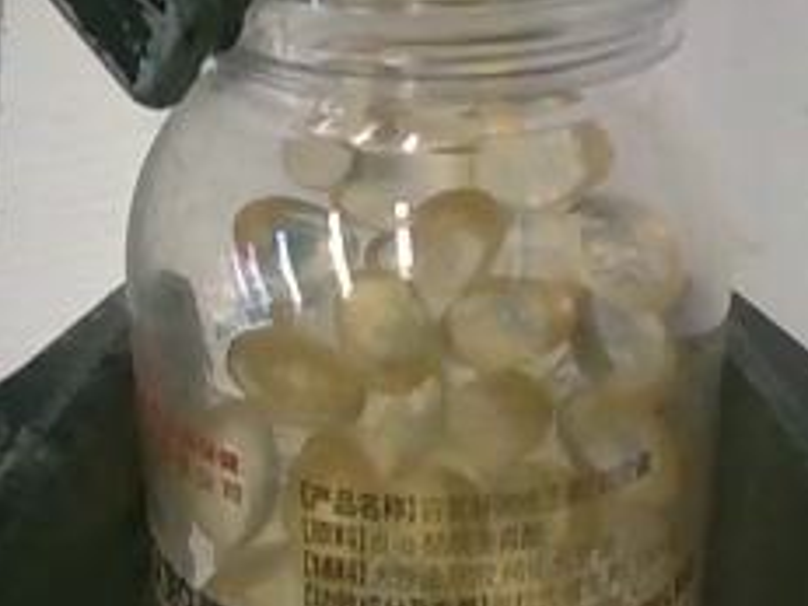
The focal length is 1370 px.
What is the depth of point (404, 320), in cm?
9.7
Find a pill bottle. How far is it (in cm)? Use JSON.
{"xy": [428, 267], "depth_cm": 9.7}
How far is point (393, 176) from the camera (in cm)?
9.8
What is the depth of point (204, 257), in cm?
10.2
